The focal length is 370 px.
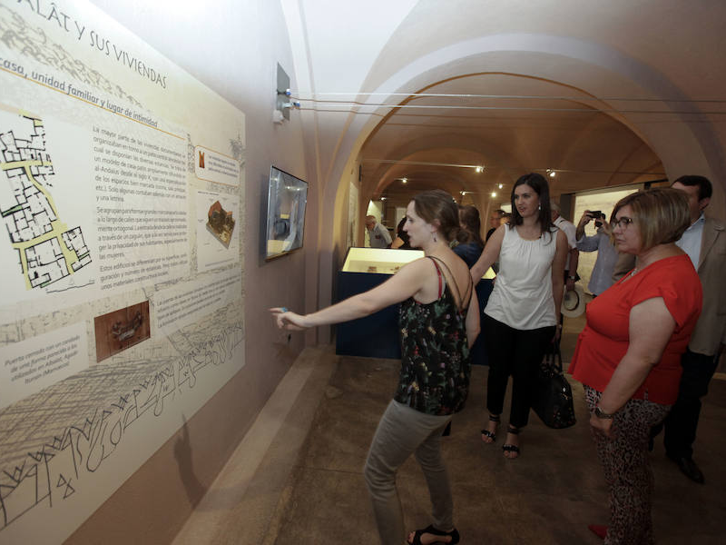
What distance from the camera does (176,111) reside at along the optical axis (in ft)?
5.23

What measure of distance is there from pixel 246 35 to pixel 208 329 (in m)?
1.88

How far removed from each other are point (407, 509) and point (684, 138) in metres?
5.39

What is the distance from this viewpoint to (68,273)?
110cm

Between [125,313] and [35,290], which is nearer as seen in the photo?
[35,290]

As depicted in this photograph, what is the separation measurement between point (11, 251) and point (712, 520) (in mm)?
3593

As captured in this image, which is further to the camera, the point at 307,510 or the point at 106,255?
the point at 307,510

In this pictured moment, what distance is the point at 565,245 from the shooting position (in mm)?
2486

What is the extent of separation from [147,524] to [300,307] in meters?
3.08

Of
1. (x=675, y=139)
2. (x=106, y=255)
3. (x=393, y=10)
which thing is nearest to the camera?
(x=106, y=255)

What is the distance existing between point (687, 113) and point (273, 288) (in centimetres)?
520

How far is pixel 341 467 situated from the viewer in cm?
254

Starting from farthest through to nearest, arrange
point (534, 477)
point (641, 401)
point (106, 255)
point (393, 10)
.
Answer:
point (393, 10), point (534, 477), point (641, 401), point (106, 255)

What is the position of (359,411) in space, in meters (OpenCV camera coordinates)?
(-0.03, 1.25, 3.32)

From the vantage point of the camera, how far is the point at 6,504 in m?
0.95

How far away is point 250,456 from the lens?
2528mm

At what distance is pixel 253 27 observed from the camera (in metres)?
2.47

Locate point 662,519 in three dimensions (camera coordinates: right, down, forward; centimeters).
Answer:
(177, 146, 224)

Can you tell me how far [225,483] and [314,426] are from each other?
888 mm

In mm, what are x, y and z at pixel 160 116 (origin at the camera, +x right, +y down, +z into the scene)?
(-835, -639, 1487)

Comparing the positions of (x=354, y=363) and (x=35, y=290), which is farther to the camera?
(x=354, y=363)

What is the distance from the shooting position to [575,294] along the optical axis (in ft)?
14.6

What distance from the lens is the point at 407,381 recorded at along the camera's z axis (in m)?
1.48
